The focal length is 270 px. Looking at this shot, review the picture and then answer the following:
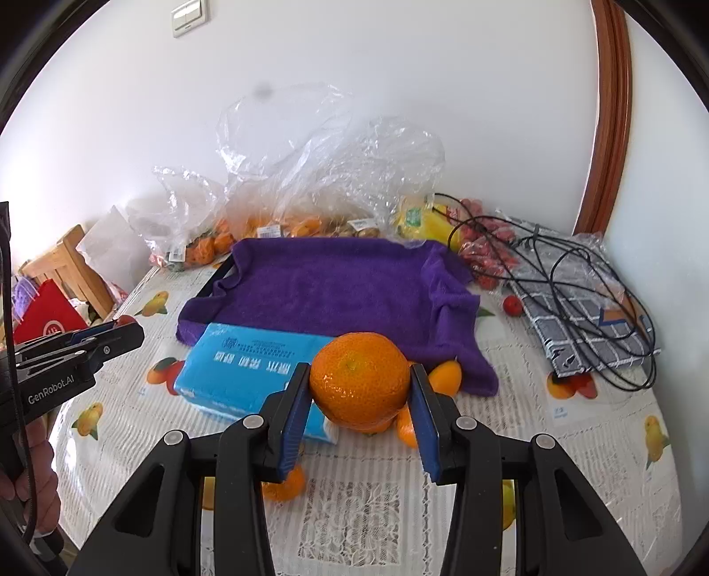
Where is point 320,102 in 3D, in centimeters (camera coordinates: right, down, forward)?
(-5.5, -28.3, 31.1)

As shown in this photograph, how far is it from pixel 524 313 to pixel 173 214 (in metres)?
0.543

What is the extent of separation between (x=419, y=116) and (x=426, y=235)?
222 millimetres

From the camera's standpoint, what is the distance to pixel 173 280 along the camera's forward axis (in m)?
0.432

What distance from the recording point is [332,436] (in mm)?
205

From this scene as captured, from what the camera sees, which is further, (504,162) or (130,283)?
(130,283)

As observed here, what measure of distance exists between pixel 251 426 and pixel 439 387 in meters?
0.196

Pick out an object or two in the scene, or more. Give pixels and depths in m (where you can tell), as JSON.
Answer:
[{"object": "black cables", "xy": [576, 284]}, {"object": "table", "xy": [355, 514], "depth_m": 0.171}]

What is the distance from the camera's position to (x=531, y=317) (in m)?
0.294

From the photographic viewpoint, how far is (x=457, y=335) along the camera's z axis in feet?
0.885

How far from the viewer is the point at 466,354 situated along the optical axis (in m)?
0.247

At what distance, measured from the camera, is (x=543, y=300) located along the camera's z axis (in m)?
0.304

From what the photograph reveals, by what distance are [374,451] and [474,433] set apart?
0.175 metres

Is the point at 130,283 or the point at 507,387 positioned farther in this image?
the point at 130,283

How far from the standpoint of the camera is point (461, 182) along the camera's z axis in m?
0.463

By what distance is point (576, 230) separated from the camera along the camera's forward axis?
46.7 centimetres

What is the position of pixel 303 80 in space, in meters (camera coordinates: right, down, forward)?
(-0.095, -0.382, 0.350)

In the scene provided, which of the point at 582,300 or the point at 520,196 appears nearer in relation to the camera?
the point at 582,300
